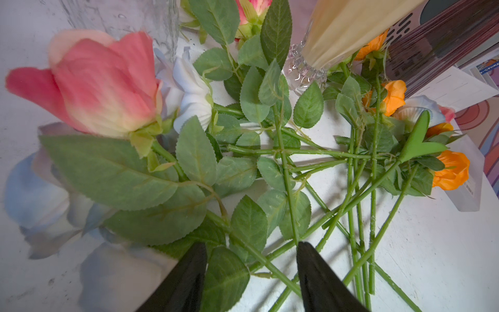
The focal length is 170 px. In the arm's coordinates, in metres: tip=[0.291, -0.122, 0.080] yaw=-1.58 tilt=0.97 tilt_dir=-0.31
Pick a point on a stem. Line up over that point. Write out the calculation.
Stem: at (162, 152)
Going straight down, the gripper lands at: (234, 250)
Offset right in the image ≈ -0.053 m
Offset up in the image ≈ 0.054 m
Image right, in the arm's axes = (cos(yaw), sin(yaw)) = (cos(-1.58), sin(-1.58)) = (-0.009, -1.000)
Image up, in the arm's axes = (-sin(yaw), cos(yaw)) = (1.000, -0.009)
Move = offset right × image right + offset up × image up = -0.053 × (-0.009, -1.000) + 0.054 × (1.000, -0.009) = (0.054, 0.053) m
New position = tip + move = (0.291, -0.122) + (0.054, 0.053) = (0.345, -0.069) m
Length of the move = √(0.054² + 0.053²) = 0.076 m
Lined up before the move (within 0.02 m)? 0.076 ≥ 0.02, so no
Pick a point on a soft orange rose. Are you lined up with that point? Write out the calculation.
Soft orange rose: at (394, 101)
Going straight down, the gripper lands at: (234, 250)
Offset right in the image ≈ 0.278 m
Offset up in the image ≈ 0.206 m
Image right, in the arm's axes = (cos(yaw), sin(yaw)) = (cos(-1.58), sin(-1.58)) = (-0.009, -1.000)
Image up, in the arm's axes = (-sin(yaw), cos(yaw)) = (1.000, -0.009)
Move = offset right × image right + offset up × image up = 0.278 × (-0.009, -1.000) + 0.206 × (1.000, -0.009) = (0.203, -0.280) m
New position = tip + move = (0.291, -0.122) + (0.203, -0.280) = (0.494, -0.402) m
Length of the move = √(0.203² + (-0.280)²) = 0.346 m
Lined up (within 0.02 m)? 0.346 ≥ 0.02, so no
